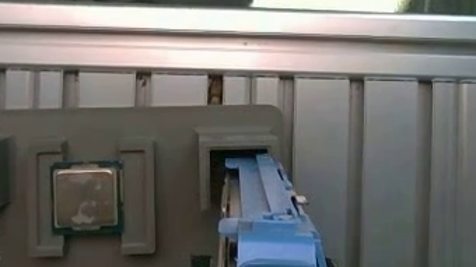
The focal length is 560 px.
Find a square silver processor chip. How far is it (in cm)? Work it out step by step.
Pixel: (86, 189)
Endpoints: (86, 164), (86, 231)
Size in the image = 231 - 164 = 67 px
Real size ~ 3.5 cm
Distance from the camera = focal length * real size / size in the image = 560 * 3.5 / 67 = 29.3 cm
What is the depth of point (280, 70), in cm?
31.2
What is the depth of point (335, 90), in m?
0.314
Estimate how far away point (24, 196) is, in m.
0.289
